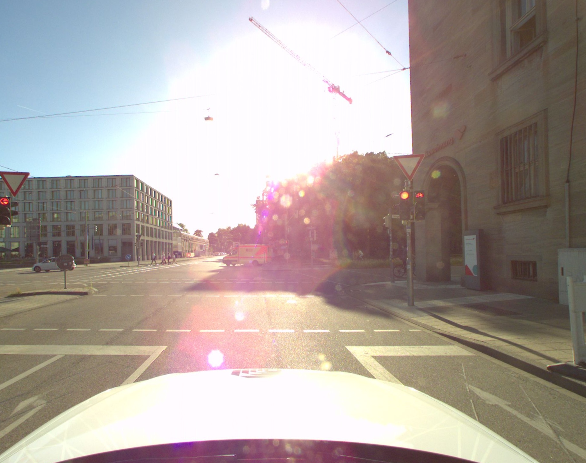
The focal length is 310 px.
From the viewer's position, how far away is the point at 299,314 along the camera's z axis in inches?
305

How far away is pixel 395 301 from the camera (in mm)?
9678

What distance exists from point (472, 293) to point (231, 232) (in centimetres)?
6825

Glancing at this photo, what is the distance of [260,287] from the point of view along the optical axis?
1357 cm

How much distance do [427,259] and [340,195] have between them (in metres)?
34.7

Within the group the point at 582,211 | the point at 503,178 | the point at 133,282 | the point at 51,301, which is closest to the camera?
the point at 582,211

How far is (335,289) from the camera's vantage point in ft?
44.0

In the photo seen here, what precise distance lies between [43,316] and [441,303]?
1043 centimetres

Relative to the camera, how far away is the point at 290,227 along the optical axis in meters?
46.1

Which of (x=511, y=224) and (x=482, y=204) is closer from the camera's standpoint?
(x=511, y=224)

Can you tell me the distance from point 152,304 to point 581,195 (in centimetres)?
1115

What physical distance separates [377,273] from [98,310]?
1649 centimetres

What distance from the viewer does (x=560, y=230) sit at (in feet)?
28.0

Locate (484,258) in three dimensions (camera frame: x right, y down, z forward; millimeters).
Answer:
(6049, 888, 10861)

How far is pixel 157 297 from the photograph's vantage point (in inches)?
409

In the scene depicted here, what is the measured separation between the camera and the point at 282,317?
7.43 meters

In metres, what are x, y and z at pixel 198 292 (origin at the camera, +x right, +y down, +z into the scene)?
(-3.83, 2.40, 11.86)

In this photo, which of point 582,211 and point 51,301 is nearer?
point 582,211

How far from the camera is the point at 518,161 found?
9737 mm

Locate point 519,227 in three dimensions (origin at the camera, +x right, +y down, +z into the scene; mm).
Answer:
(6269, -79, 9702)

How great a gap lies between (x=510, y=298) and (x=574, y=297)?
18.2 ft

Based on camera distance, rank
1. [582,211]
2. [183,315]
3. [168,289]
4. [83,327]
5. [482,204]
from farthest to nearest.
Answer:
1. [168,289]
2. [482,204]
3. [582,211]
4. [183,315]
5. [83,327]

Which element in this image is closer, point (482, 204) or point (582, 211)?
point (582, 211)
